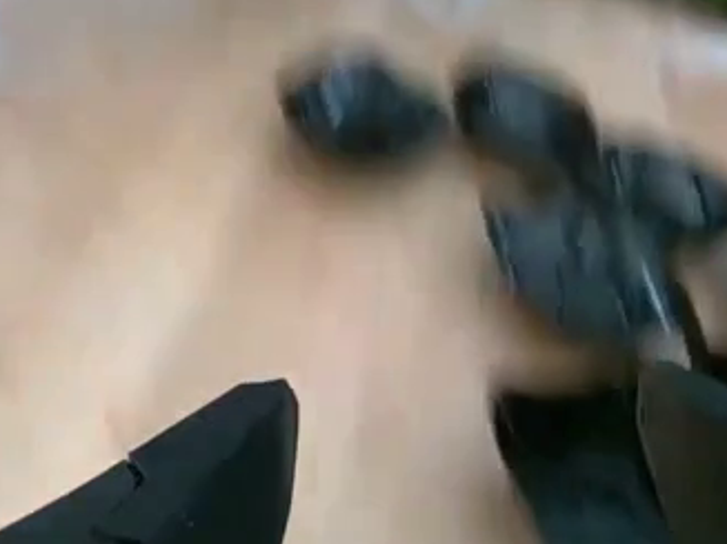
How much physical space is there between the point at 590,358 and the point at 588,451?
5.5 cm

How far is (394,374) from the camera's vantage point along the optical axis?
29.1 cm

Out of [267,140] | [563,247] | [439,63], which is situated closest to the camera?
[563,247]

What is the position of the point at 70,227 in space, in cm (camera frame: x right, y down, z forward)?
(-12.5, -1.9, 31.1)

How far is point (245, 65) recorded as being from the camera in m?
0.426

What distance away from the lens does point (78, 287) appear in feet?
0.954

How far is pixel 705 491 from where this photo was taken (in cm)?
8.5

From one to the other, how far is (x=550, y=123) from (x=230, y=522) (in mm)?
358

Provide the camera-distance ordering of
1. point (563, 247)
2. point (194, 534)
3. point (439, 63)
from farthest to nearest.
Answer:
1. point (439, 63)
2. point (563, 247)
3. point (194, 534)

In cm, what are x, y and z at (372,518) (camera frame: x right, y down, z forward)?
(0.3, 8.4, 24.6)

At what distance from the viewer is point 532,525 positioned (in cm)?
24.7

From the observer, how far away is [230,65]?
1.387ft

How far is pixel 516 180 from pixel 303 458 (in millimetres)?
211

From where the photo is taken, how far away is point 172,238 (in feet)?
1.046

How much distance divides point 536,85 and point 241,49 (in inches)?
7.01

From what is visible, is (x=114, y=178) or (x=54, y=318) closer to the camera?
(x=54, y=318)

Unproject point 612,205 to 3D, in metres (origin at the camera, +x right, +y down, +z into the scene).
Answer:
(0.126, -0.034, 0.360)

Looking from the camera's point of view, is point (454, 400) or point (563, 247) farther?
point (563, 247)

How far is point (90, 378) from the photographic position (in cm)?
26.4

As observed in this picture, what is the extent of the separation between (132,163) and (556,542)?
9.86 inches

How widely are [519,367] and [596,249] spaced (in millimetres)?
65

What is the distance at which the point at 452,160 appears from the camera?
40.0 centimetres

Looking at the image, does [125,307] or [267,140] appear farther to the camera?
[267,140]
